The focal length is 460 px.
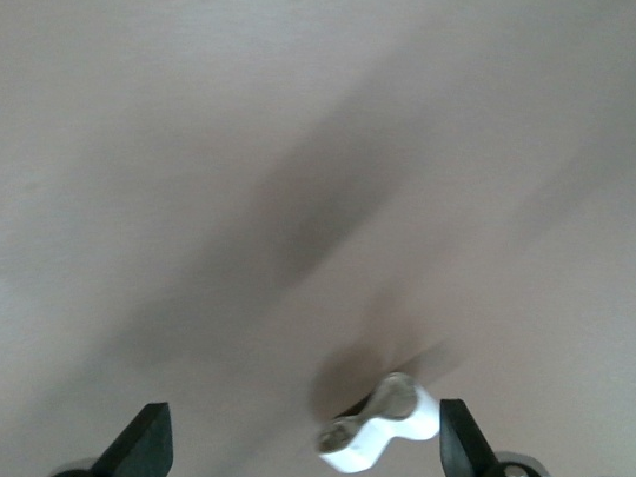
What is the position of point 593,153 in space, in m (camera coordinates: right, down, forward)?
(0.122, -0.038, 0.197)

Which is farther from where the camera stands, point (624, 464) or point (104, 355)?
point (624, 464)

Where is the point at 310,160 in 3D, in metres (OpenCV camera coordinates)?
(-0.003, -0.032, 0.188)

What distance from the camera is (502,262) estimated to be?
21.3cm

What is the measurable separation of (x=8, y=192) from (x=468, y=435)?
0.613 ft

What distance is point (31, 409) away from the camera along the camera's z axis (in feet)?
0.709

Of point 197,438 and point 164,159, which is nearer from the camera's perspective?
point 164,159

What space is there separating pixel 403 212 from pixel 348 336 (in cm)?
6.6

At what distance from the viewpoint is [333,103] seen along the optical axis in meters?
0.181

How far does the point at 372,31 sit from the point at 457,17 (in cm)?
3.3

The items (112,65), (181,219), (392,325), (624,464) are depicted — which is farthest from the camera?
(624,464)

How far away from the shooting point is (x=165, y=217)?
0.627 ft

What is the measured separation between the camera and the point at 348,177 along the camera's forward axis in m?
0.192

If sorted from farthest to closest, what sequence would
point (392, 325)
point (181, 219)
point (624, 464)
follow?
1. point (624, 464)
2. point (392, 325)
3. point (181, 219)

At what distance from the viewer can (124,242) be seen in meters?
0.193

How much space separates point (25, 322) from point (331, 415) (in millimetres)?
149

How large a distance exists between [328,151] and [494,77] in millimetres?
74

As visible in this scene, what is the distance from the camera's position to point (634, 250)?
217 millimetres

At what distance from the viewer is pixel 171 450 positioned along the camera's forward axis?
5.93 inches

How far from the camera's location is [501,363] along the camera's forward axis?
0.234 meters

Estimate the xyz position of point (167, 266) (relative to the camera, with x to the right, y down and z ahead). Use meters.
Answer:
(-0.065, 0.012, 0.199)

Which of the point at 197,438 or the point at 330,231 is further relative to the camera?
the point at 197,438

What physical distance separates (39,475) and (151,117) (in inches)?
7.41
